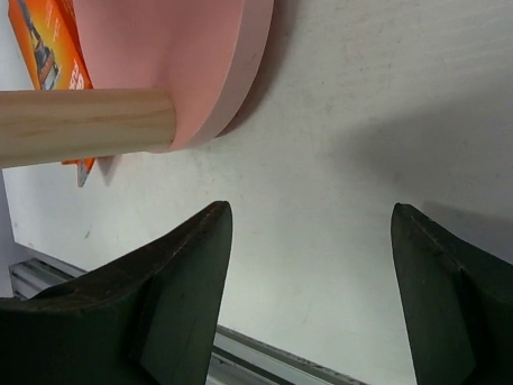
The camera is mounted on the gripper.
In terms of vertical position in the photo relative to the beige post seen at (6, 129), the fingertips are further down.
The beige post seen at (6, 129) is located 11 centimeters from the end effector's fingertips.
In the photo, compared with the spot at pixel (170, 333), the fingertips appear higher.
